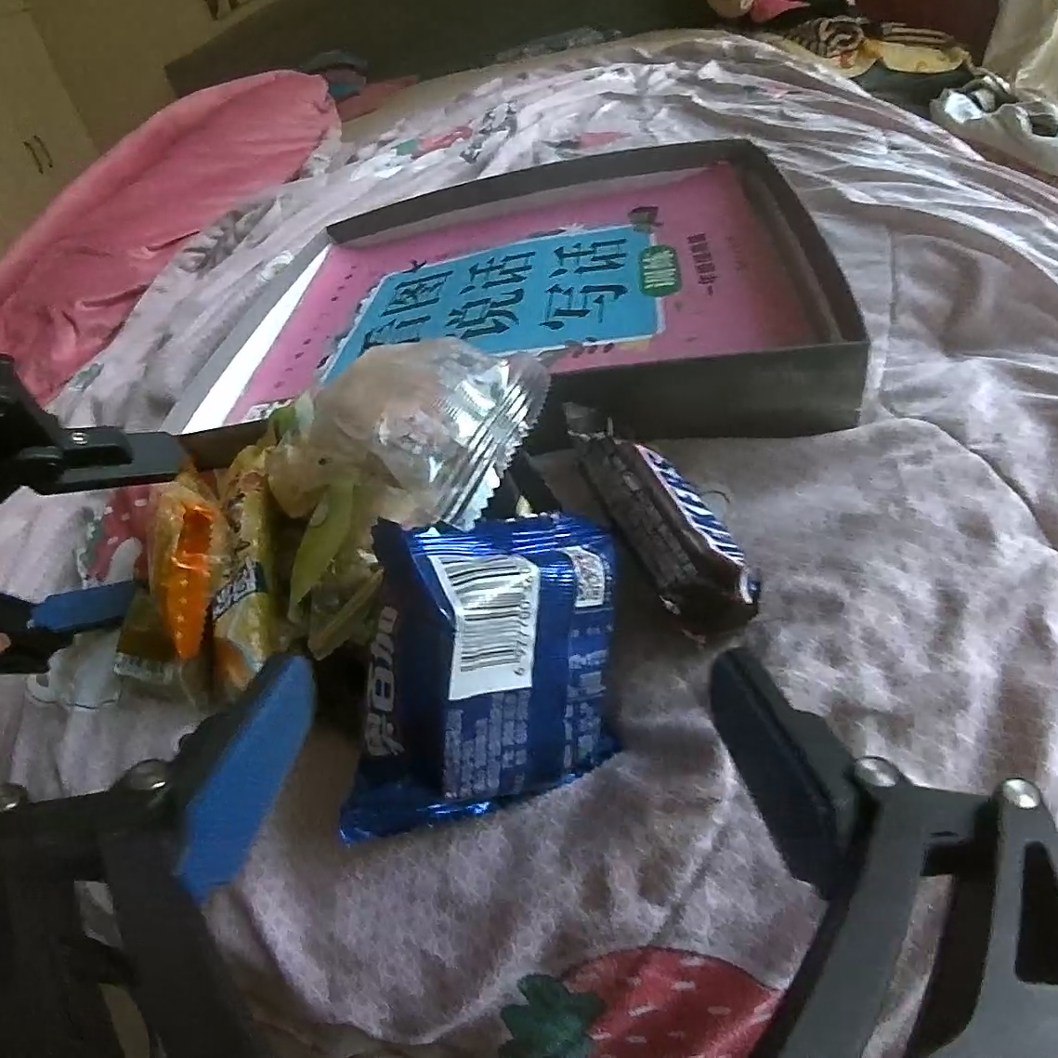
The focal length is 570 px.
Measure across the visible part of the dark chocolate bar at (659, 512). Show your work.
Real size ≈ 2.4 cm
Edges: (621, 538), (697, 489)
Size in the image = √((697 - 621)² + (538 - 489)²) = 90 px
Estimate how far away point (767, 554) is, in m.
0.15
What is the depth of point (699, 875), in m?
0.10
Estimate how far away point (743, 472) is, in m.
0.17
